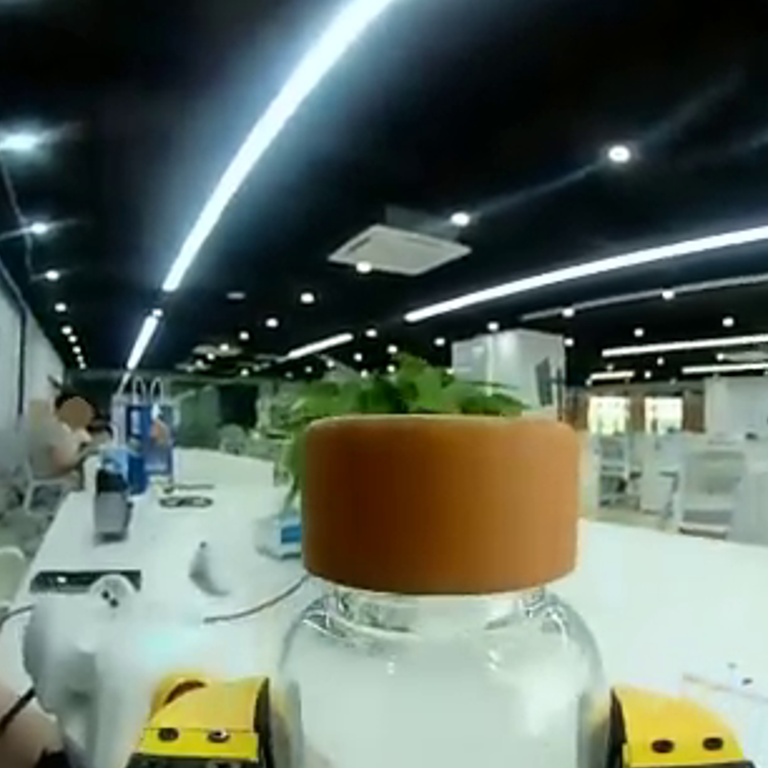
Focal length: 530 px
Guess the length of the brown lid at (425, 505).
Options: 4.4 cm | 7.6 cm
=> 4.4 cm
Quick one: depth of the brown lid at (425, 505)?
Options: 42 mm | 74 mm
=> 74 mm
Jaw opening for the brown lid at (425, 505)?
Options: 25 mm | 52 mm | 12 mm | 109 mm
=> 25 mm
